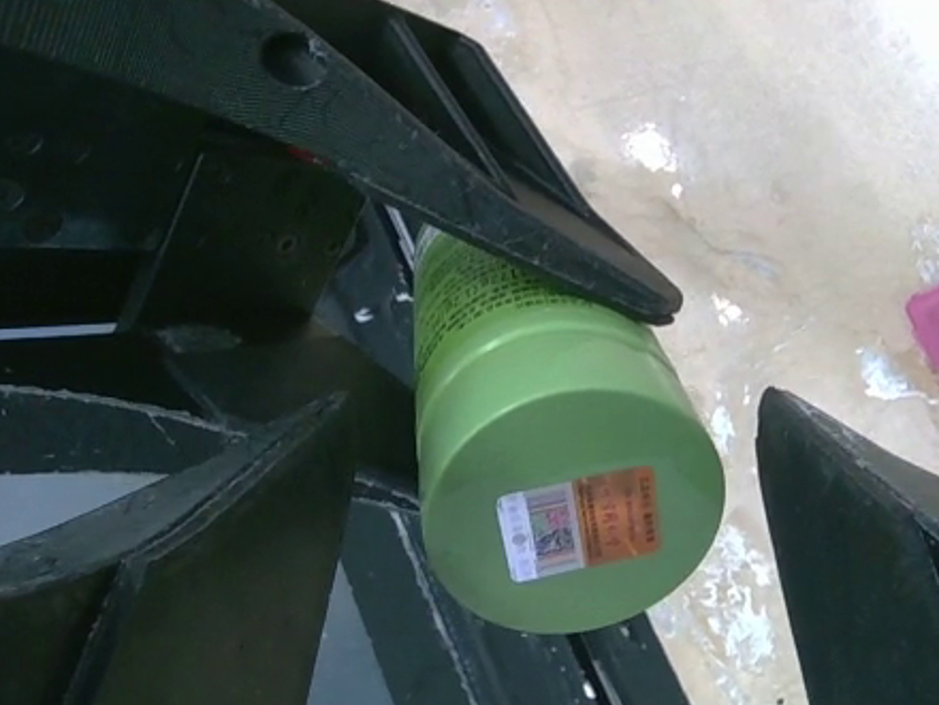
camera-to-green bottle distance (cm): 13
